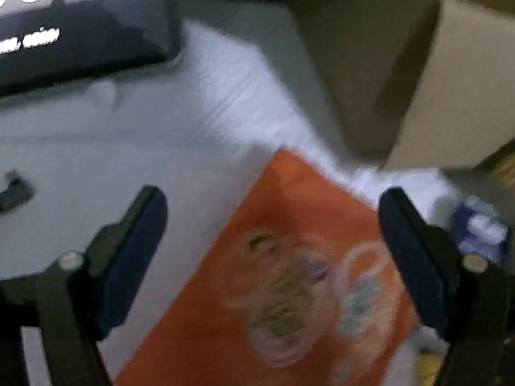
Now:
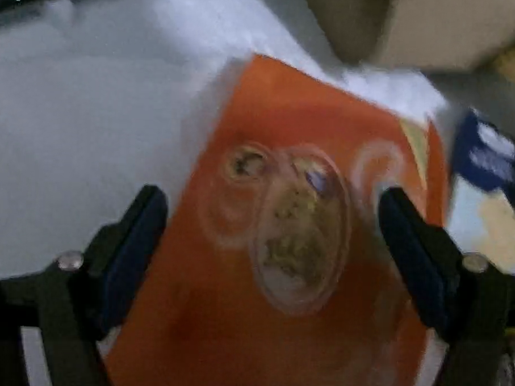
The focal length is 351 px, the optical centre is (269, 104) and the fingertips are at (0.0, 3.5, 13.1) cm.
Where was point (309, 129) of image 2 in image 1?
[315, 221]
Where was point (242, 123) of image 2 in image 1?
[259, 208]
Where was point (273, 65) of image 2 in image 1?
[292, 159]
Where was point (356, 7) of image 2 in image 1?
[372, 108]
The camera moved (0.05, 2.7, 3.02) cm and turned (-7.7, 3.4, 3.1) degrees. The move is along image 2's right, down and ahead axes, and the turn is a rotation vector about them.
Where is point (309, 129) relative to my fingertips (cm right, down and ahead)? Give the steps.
In image 1: (315, 221)
Lens distortion: too large to triangulate
Estimated depth ≈ 14.0 cm
Right of the camera = (x − centre x) × depth ÷ focal length = (309 − 269) × 14.0 ÷ 351 = 1.6 cm
Down from the camera = (y − centre y) × depth ÷ focal length = (129 − 104) × 14.0 ÷ 351 = 1.0 cm
Offset = (right, down, depth) − fingertips = (1.6, 1.0, 14.0) − (0.0, 3.5, 13.1) = (1.6, -2.5, 0.9) cm
Is that point where the fingertips would close? no
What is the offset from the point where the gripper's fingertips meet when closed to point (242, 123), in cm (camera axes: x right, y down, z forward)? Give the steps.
In image 1: (259, 208)
Lens distortion: too large to triangulate
Estimated depth ≈ 13.8 cm
Right of the camera = (x − centre x) × depth ÷ focal length = (242 − 269) × 13.8 ÷ 351 = -1.1 cm
Down from the camera = (y − centre y) × depth ÷ focal length = (123 − 104) × 13.8 ÷ 351 = 0.7 cm
Offset = (right, down, depth) − fingertips = (-1.1, 0.7, 13.8) − (0.0, 3.5, 13.1) = (-1.1, -2.8, 0.7) cm
Is that point where the fingertips would close? no
